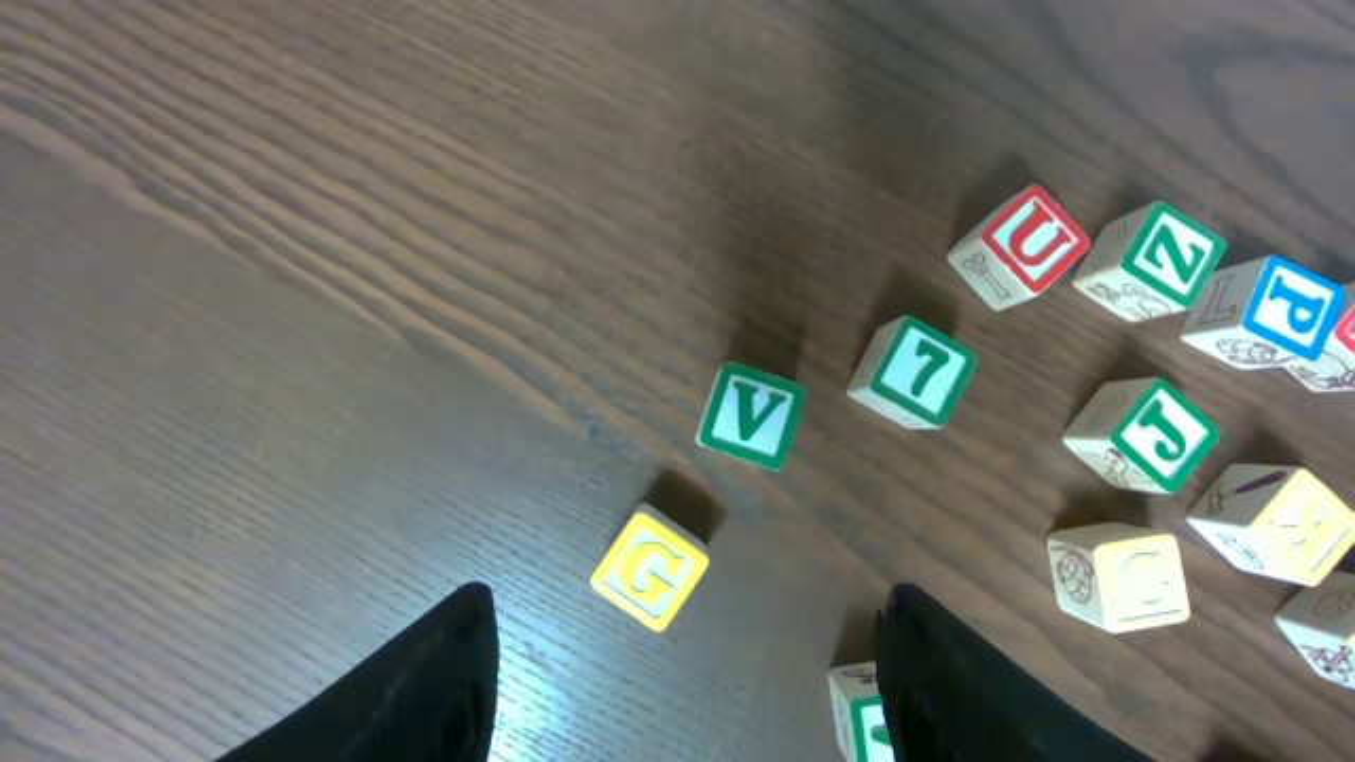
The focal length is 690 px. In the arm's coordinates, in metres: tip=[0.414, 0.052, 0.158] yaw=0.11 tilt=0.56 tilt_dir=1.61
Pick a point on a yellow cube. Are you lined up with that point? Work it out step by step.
Yellow cube: at (657, 561)
Spot straight below the gripper: (660, 523)
Gap right in the picture ≈ -0.001 m
Gap up in the picture ≈ -0.013 m
Picture right, in the arm's axes = (cos(yaw), sin(yaw)) = (cos(0.11), sin(0.11)) = (0.994, 0.110)
Picture up, in the arm's axes = (-sin(yaw), cos(yaw)) = (-0.110, 0.994)
Move = gap right * picture right + gap up * picture up = -0.001 * (0.994, 0.110) + (-0.013) * (-0.110, 0.994) = (0.000, -0.013) m
Target = tip + move = (0.414, 0.052) + (0.000, -0.013) = (0.414, 0.039) m
Distance to move = sqrt(0.000^2 + (-0.013)^2) = 0.013 m
Lined up (within 0.02 m)? 0.013 < 0.02, so yes
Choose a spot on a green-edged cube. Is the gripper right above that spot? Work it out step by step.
Green-edged cube: at (754, 403)
Spot straight below the gripper: (660, 523)
Gap right in the picture ≈ 0.032 m
Gap up in the picture ≈ 0.040 m
Picture right, in the arm's axes = (cos(yaw), sin(yaw)) = (cos(0.11), sin(0.11)) = (0.994, 0.110)
Picture up, in the arm's axes = (-sin(yaw), cos(yaw)) = (-0.110, 0.994)
Move = gap right * picture right + gap up * picture up = 0.032 * (0.994, 0.110) + 0.040 * (-0.110, 0.994) = (0.027, 0.043) m
Target = tip + move = (0.414, 0.052) + (0.027, 0.043) = (0.441, 0.095) m
Distance to move = sqrt(0.027^2 + 0.043^2) = 0.051 m
Lined up (within 0.02 m)? 0.051 >= 0.02, so no
